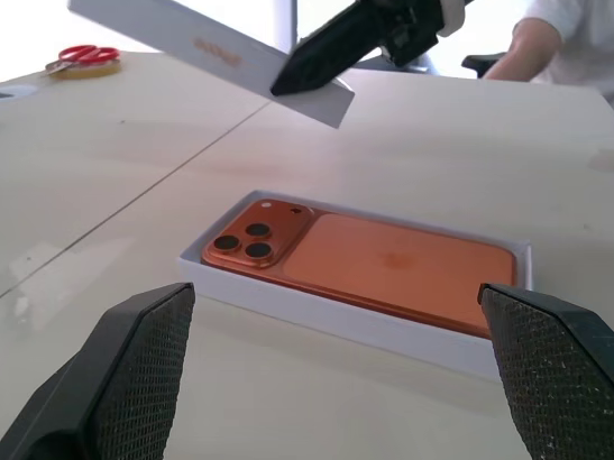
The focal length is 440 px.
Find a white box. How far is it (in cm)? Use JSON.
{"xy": [137, 12], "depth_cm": 23.0}
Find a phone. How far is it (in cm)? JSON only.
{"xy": [406, 273], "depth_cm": 22.0}
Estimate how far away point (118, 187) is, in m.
0.351
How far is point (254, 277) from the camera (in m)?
0.226
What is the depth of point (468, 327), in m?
0.190
